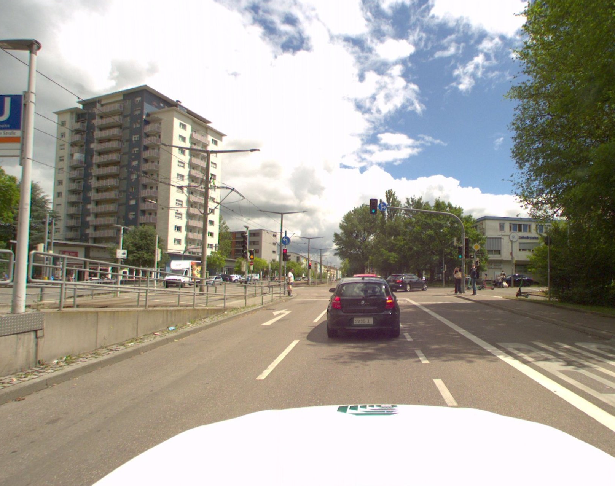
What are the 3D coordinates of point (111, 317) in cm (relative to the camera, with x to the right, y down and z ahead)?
(-367, 144, 767)

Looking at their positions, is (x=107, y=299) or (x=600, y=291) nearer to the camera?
(x=600, y=291)

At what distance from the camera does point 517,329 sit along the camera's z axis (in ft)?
28.6

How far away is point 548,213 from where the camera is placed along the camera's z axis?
16.6 meters

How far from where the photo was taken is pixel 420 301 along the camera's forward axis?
17.7 m

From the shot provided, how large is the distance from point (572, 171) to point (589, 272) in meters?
7.41

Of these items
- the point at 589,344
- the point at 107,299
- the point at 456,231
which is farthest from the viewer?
the point at 456,231

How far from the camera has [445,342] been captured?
734cm

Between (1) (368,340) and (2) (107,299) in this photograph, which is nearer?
(1) (368,340)

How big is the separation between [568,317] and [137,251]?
6146 cm

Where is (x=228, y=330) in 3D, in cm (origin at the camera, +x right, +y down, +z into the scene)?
(-201, 230, 1009)

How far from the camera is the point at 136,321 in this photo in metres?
8.40

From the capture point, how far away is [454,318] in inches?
437

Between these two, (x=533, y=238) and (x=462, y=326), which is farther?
(x=533, y=238)

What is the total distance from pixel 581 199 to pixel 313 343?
8842 mm

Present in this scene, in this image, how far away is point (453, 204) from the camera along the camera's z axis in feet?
172

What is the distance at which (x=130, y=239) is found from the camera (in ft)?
199

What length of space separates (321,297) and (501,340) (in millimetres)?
15978

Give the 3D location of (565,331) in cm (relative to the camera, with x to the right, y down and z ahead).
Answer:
(647, 218, 827)

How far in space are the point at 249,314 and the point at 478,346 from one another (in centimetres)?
892

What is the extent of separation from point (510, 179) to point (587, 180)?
29.1 feet

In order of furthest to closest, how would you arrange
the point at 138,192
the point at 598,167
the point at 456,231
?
the point at 138,192, the point at 456,231, the point at 598,167

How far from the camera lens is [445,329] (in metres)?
9.10
